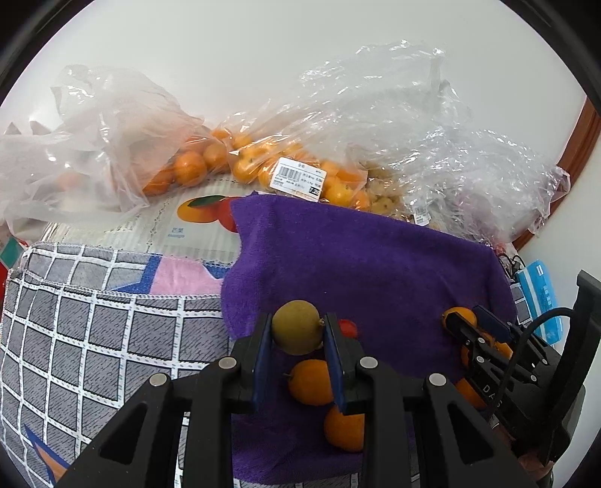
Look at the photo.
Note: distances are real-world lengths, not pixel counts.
Find the distance between the spot at pixel (311, 228) and the spot at pixel (465, 137). A rough figure will do. Answer in a sentence. It's about 9 inches.
Work out how far the spot at pixel (402, 106) is from the spot at pixel (285, 328). A rough figure will do. Answer in a sentence. I get 11 inches.
Let me check the distance from the spot at pixel (372, 333) to the spot at pixel (246, 113). A rough figure will do. Tell me briefly. Estimated: 11 inches.
What's the depth of the spot at pixel (465, 137) in this frame? A rough figure will do. Tell me briefly. Approximately 8 inches.
Tell which is farther away: the spot at pixel (402, 106) or the spot at pixel (372, 333). Answer in a sentence. It would be the spot at pixel (402, 106).
Say which is more distant from the camera: the spot at pixel (285, 328) or the spot at pixel (318, 297). Answer in a sentence. The spot at pixel (318, 297) lies farther out.
From where this photo was taken, how far away is the spot at pixel (311, 228)? A rough figure will do. Answer in a sentence. That's 8 inches.
